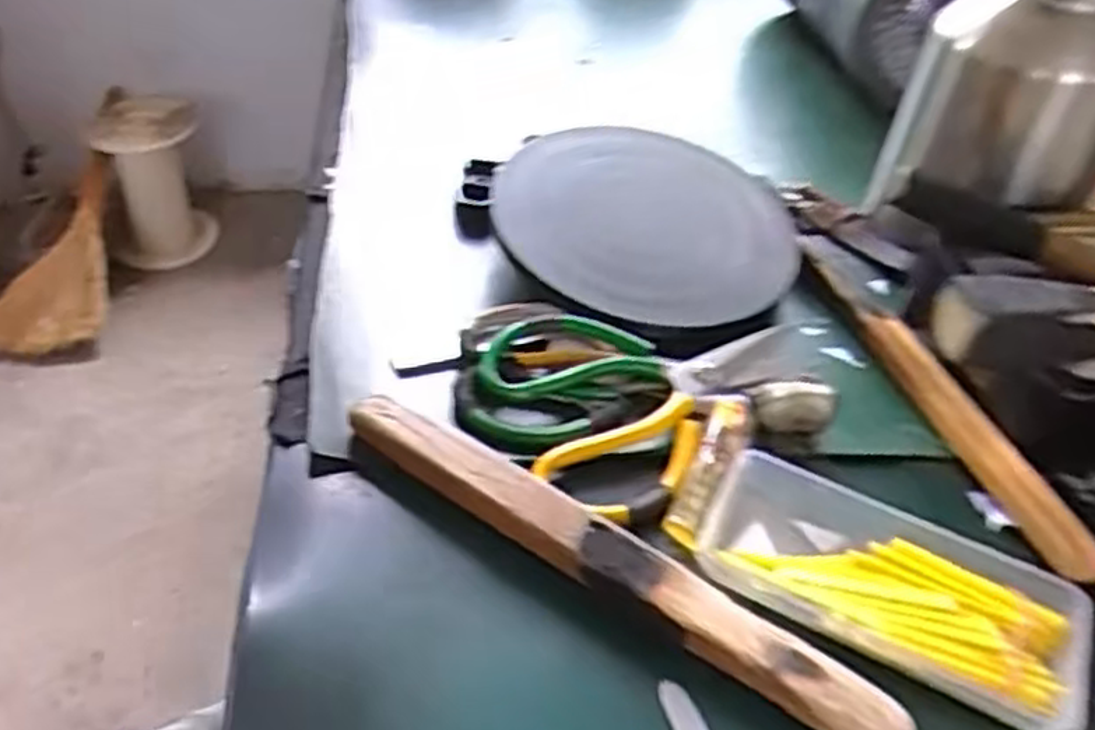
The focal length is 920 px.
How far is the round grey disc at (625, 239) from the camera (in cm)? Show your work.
Edges: (495, 172), (791, 285)
True size ≈ 20.9 cm
Apparent size = √((791 - 495)² + (285 - 172)²) = 317 px
Distance = focal length · true size / apparent size = 920 · 20.9 / 317 = 60.7 cm
